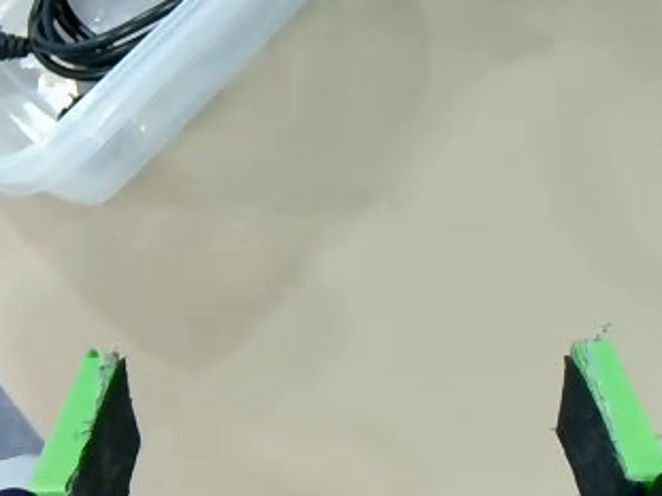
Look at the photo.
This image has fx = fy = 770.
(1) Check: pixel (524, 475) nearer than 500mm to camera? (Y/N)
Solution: Y
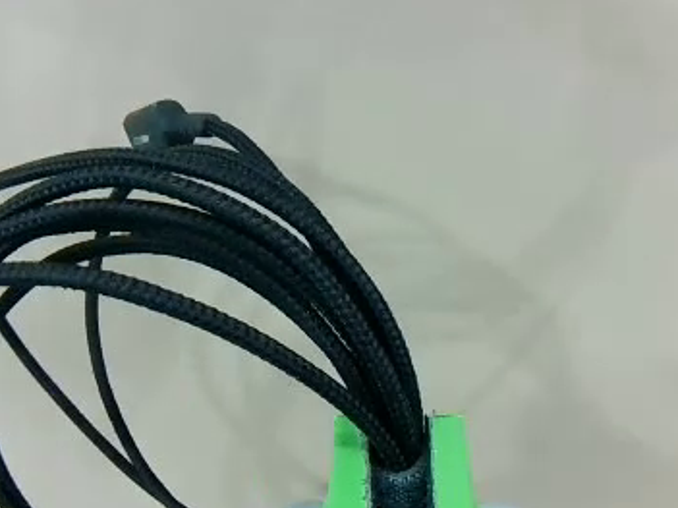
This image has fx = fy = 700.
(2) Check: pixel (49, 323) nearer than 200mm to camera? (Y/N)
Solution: N
